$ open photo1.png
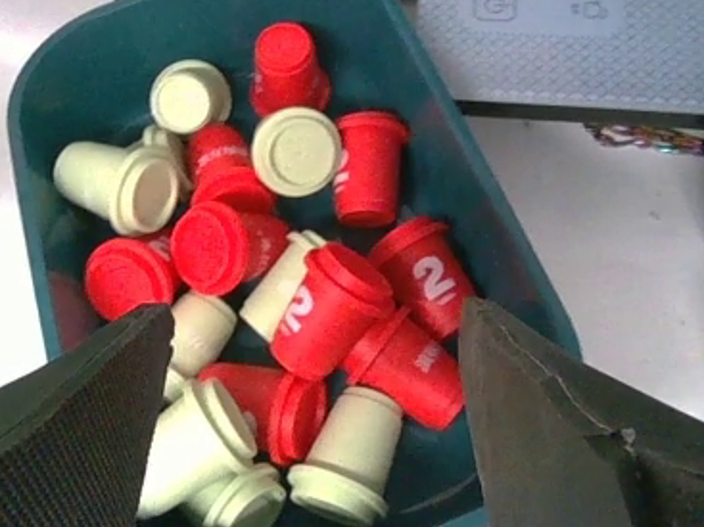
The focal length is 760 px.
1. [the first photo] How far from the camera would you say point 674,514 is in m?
about 0.063m
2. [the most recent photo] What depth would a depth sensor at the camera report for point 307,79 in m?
about 0.326m
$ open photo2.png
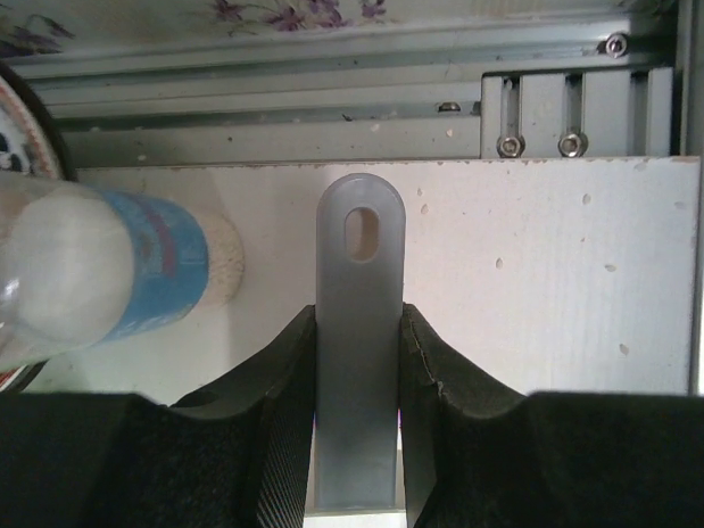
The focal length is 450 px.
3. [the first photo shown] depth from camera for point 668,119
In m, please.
about 0.297m
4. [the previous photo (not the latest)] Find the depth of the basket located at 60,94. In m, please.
about 0.313m
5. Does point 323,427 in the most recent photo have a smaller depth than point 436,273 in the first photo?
yes
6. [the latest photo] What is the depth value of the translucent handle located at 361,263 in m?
about 0.123m
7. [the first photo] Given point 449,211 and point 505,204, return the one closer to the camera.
point 505,204
